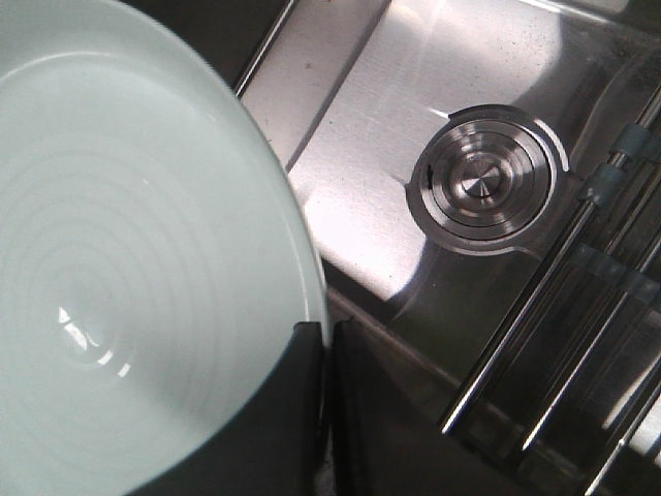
| line length the rack bars at (509, 333) to the plate at (125, 269) (centimetres) | 32.6 |
| measured depth of the rack bars at (509, 333) (centimetres) | 39.7 |
| the round drain at (484, 186)–the spot at (555, 335) distance (centimetres) | 13.7 |
| farther one between the plate at (125, 269) and the round drain at (484, 186) | round drain |
| depth at the spot at (329, 18) (centimetres) | 53.1 |
| estimated depth of the spot at (69, 360) (centimetres) | 15.3 |
| nearer of the spot at (384, 221) and the spot at (555, 335) | spot at (555, 335) |
